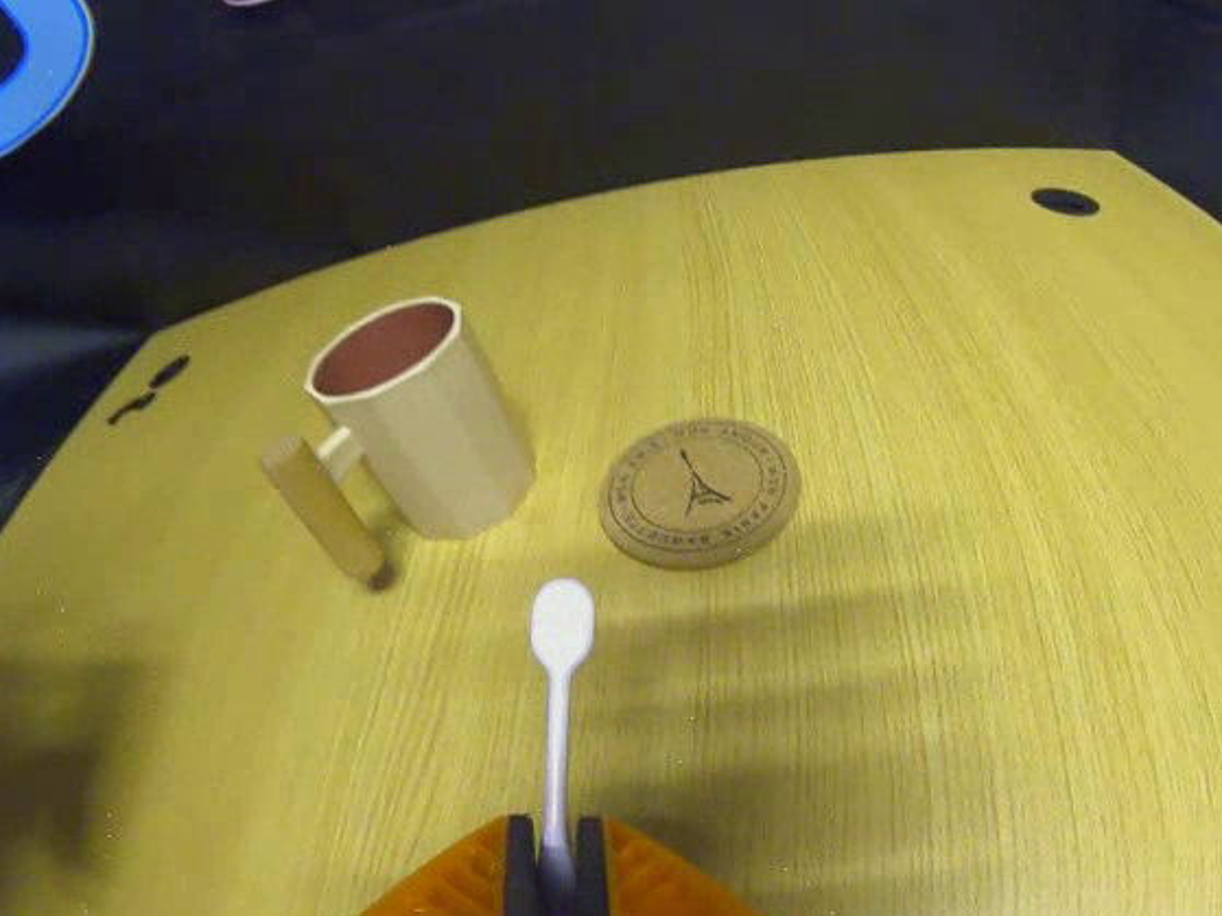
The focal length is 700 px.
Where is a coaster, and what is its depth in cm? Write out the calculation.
Pixel: (698, 490)
Edge pixels: (602, 494), (799, 494)
Size in pixels = 799 − 602 = 197 px
Real size ≈ 9.0 cm
Depth = focal length × real size ÷ size in pixels = 700 × 9.0 ÷ 197 = 32.0 cm
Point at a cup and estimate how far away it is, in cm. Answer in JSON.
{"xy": [420, 416], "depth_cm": 28.5}
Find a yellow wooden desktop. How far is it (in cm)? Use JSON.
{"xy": [987, 639], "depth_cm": 21.0}
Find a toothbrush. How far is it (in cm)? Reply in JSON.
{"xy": [560, 652], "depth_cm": 15.5}
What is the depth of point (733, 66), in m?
0.429
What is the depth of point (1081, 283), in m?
0.302
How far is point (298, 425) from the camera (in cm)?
47.3
